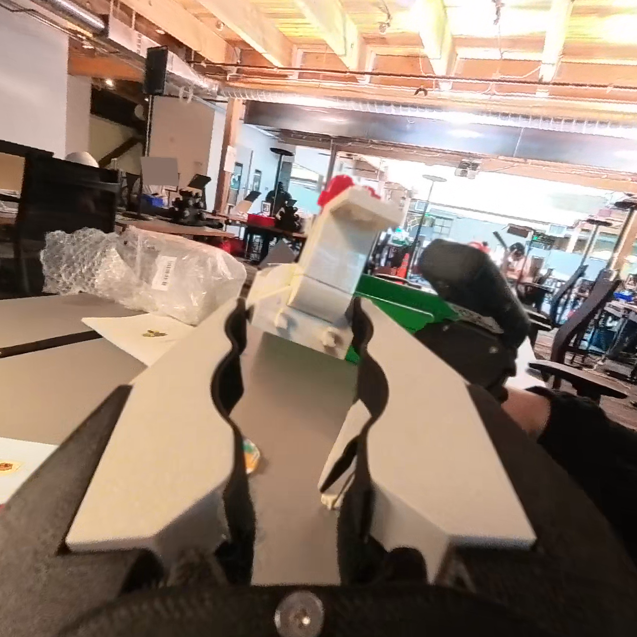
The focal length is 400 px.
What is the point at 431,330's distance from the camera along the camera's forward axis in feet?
1.034

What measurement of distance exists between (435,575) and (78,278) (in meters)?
0.632

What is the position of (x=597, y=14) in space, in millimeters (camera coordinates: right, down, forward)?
(2712, -2930, 4268)

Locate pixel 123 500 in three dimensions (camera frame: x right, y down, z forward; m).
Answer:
(-0.033, 0.031, 0.065)

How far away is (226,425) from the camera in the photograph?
0.264 ft

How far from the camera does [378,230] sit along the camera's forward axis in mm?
119

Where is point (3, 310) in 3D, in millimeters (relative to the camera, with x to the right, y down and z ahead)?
(-393, -7, 490)

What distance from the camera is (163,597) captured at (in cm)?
4.9

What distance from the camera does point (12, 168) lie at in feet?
7.086

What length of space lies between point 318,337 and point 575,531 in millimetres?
83

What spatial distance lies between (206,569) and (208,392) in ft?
0.130

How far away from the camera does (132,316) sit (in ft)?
1.883

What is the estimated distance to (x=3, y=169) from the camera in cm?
213.5

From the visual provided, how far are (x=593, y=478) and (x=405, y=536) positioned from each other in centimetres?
31.3

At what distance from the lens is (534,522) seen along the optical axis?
65 mm

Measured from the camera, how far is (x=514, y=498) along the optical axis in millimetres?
68
